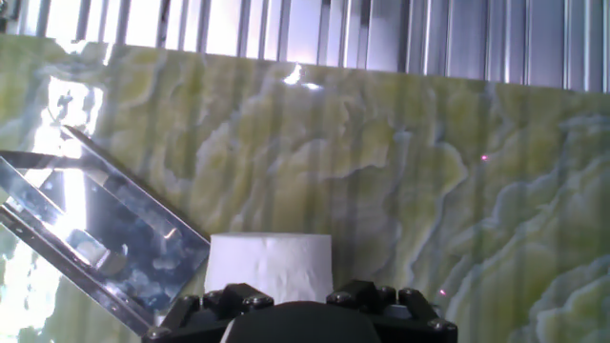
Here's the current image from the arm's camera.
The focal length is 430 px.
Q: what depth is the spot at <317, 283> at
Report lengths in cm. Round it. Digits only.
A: 31
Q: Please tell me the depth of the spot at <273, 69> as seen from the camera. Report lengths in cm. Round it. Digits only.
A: 42
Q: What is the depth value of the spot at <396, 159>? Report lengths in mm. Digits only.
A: 412
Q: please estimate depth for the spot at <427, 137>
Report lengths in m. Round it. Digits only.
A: 0.41
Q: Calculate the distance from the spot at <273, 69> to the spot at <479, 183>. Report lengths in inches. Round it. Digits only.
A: 9
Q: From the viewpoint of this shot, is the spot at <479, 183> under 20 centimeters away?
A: no
